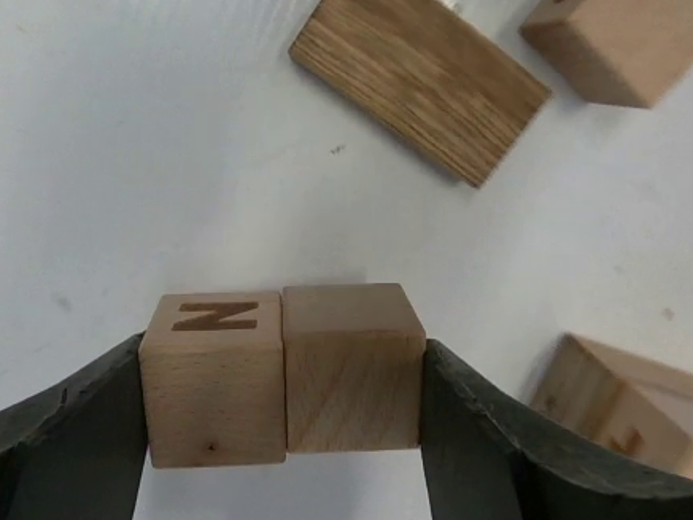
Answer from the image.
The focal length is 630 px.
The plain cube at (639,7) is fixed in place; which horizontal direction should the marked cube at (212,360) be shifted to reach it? right
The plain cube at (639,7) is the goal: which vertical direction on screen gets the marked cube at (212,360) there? up
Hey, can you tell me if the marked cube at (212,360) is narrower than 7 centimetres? yep
